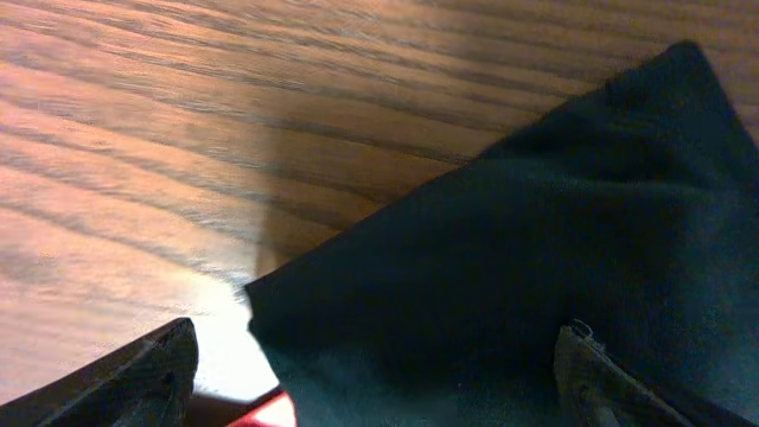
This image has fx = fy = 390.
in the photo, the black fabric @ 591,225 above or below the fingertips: Above.
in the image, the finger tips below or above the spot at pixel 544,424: Above.
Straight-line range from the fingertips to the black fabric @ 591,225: 3.0 inches.
